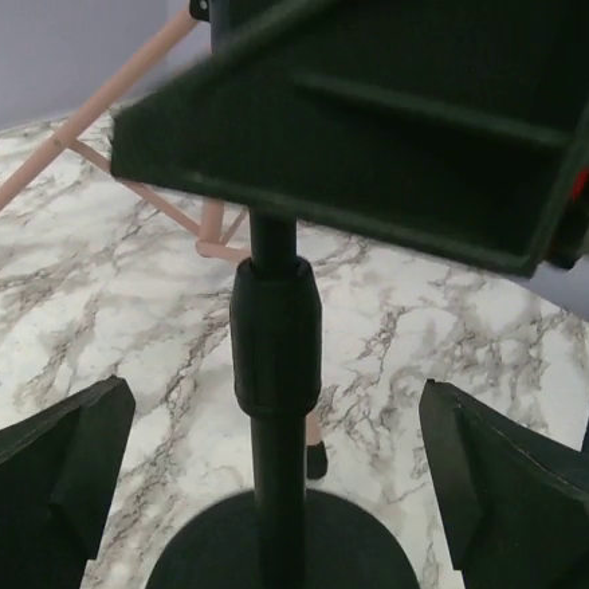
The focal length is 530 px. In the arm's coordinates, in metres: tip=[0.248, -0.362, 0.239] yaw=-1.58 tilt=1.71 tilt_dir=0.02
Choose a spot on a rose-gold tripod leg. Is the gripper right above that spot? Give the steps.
Rose-gold tripod leg: at (176, 30)
Spot straight below the gripper: (274, 395)
Gap right in the image ≈ -0.079 m
Gap up in the image ≈ 0.295 m
Image right, in the arm's axes = (cos(yaw), sin(yaw)) = (cos(-1.58), sin(-1.58)) = (-0.009, -1.000)
Image up, in the arm's axes = (-sin(yaw), cos(yaw)) = (1.000, -0.009)
Move = gap right × image right + gap up × image up = -0.079 × (-0.009, -1.000) + 0.295 × (1.000, -0.009) = (0.296, 0.076) m
Target = tip + move = (0.248, -0.362) + (0.296, 0.076) = (0.544, -0.286) m
Distance to move = √(0.296² + 0.076²) = 0.306 m
Lined up (within 0.02 m)? 0.306 ≥ 0.02, so no
